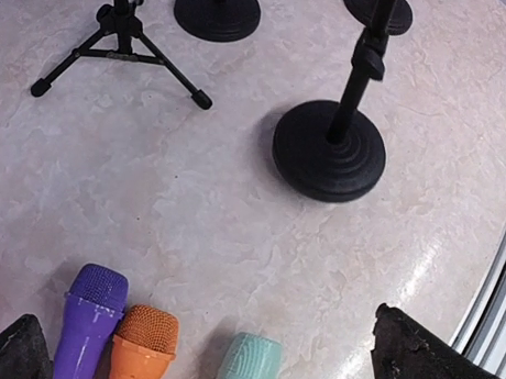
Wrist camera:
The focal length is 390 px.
Horizontal direction for moving the short round-base stand located at (338, 173) to the tripod stand located at (118, 19)? (left/right)
Options: right | left
=> left
is the teal microphone on the right or left of the robot hand in this shot?
Options: right | left
=> right
Looking at the picture, is the teal microphone down or up from the short round-base stand located at (338, 173)? Just say which.
Options: down | up
=> down
Considering only the image's vertical axis, to reach the teal microphone, which way does the tripod stand located at (118, 19) need to move?
Options: up | down
=> down
